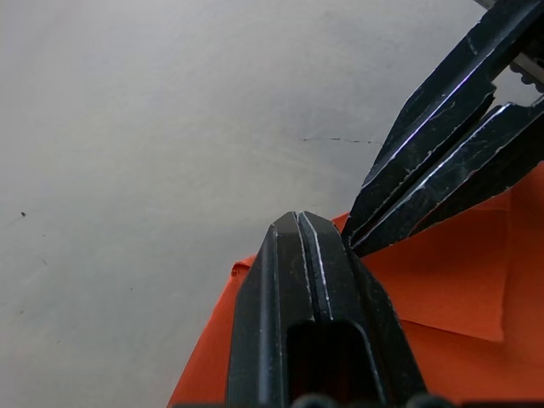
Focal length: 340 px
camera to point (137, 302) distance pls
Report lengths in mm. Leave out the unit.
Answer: 99
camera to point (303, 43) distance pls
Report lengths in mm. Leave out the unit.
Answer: 147
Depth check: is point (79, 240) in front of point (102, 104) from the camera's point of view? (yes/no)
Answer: Yes
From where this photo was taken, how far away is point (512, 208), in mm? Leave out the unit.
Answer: 93
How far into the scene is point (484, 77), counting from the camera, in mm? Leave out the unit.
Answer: 79
